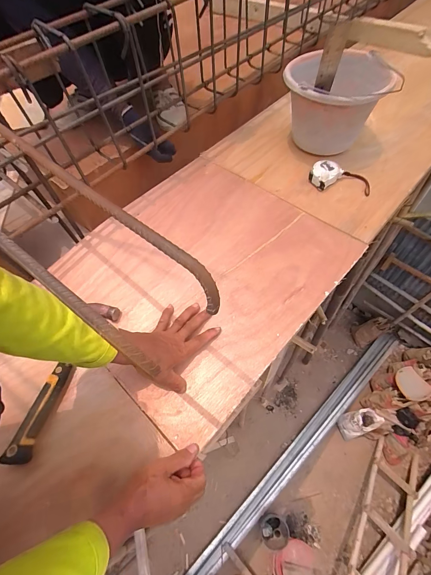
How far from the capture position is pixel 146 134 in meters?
0.853

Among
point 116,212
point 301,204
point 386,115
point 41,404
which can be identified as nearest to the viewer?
point 116,212

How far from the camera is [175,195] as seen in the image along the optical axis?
0.719 metres

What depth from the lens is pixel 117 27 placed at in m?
0.487

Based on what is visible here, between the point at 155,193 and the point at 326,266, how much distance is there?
1.512ft

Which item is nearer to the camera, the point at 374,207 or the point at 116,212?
the point at 116,212

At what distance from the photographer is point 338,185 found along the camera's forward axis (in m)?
0.702

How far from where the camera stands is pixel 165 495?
0.357 metres

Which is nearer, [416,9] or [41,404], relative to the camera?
[41,404]

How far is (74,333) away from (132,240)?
1.063ft

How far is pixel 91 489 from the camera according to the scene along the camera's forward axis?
0.407m

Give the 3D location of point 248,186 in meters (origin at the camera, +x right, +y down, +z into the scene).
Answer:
(0.084, -0.258, 0.716)

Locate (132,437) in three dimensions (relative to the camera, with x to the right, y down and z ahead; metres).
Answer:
(-0.130, 0.235, 0.438)

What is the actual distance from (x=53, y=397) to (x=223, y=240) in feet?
1.433

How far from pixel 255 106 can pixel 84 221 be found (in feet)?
2.503

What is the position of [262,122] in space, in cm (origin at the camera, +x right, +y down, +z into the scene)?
(14.5, -51.2, 86.9)

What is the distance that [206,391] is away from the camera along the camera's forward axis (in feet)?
1.528

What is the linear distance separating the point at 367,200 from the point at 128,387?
2.195 feet

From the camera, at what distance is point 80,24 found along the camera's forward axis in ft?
1.769

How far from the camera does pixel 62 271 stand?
0.616 metres

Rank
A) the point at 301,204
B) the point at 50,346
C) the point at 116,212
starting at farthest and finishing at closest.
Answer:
1. the point at 301,204
2. the point at 50,346
3. the point at 116,212

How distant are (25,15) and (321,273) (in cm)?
91.8

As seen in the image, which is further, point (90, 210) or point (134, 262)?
point (90, 210)
